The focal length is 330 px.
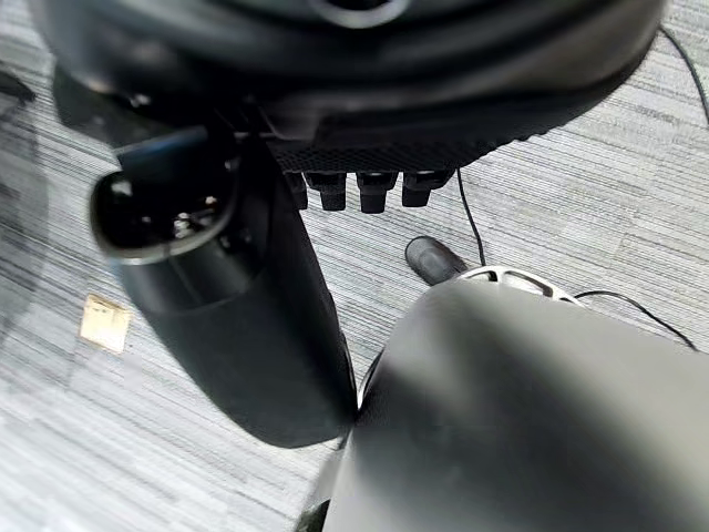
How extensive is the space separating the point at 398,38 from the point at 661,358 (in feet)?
0.311

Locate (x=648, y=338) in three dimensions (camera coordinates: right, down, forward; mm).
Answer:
(80, 17, 91)

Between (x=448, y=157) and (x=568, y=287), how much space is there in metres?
0.600

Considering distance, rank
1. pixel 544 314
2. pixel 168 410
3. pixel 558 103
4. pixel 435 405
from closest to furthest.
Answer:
pixel 558 103 < pixel 435 405 < pixel 544 314 < pixel 168 410

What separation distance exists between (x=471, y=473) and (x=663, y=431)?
37 mm

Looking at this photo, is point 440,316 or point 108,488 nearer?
point 440,316

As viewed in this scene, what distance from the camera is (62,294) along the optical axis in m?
0.777

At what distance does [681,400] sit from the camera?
6.9cm

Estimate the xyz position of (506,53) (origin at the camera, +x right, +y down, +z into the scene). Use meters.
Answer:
(0.022, -0.031, 0.048)

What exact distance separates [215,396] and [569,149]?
2.127ft

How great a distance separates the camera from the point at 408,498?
6.3cm

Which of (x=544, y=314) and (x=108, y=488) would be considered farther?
(x=108, y=488)

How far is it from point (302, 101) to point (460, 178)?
575 millimetres

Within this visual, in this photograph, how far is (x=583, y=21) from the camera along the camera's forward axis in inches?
1.78

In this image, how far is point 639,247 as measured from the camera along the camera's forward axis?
0.541m

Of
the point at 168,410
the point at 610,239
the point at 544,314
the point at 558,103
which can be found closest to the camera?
the point at 558,103

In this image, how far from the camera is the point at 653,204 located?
0.528 m

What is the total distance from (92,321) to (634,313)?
108.5 cm

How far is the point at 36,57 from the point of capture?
28.29 inches

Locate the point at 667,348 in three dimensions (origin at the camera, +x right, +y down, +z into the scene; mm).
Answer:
(82, 19, 87)

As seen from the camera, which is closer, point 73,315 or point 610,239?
point 610,239

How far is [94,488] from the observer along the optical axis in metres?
0.839

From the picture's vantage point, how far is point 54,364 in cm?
80.8
